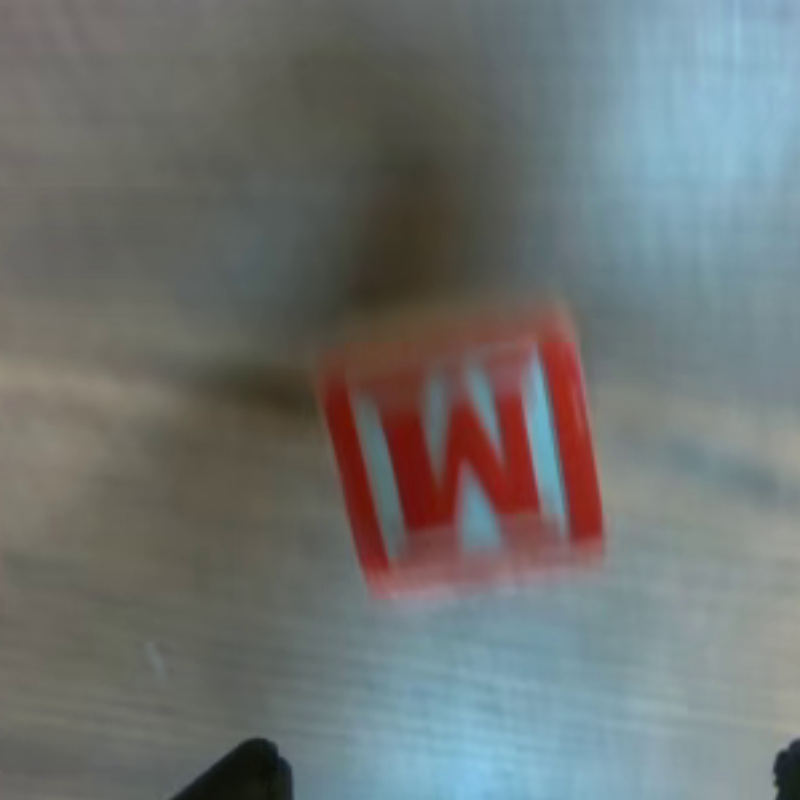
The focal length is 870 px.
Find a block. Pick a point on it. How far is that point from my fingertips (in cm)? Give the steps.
Where the fingertips would meet: pixel (510, 791), depth ≈ 9.5 cm
Block: pixel (453, 402), depth ≈ 10.0 cm
Ahead = object depth - fingertip depth = 10.0 - 9.5 = 0.5 cm
Right of the fingertips ≈ -0.7 cm
Down from the fingertips ≈ -4.3 cm
Total distance = √(ahead² + right² + down²) = √(0.5² + (-0.7)² + (-4.3)²) = 4.4 cm
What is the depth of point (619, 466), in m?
0.135
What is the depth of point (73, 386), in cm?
12.9
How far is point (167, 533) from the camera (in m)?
0.137
